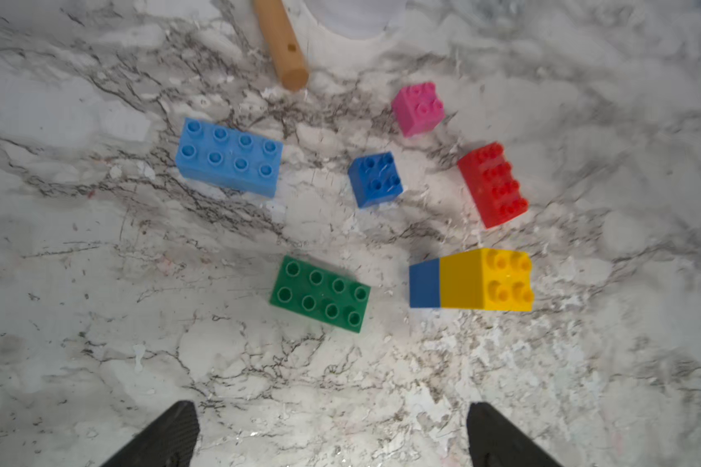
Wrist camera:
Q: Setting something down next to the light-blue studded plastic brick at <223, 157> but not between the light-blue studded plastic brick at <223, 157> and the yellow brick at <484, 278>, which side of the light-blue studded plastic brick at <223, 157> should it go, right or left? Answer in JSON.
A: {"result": "left"}
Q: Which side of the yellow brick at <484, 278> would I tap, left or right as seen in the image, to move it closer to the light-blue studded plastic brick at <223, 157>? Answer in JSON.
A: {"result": "right"}
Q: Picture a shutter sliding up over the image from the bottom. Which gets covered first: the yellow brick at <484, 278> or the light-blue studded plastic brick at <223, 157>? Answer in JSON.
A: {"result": "the yellow brick"}
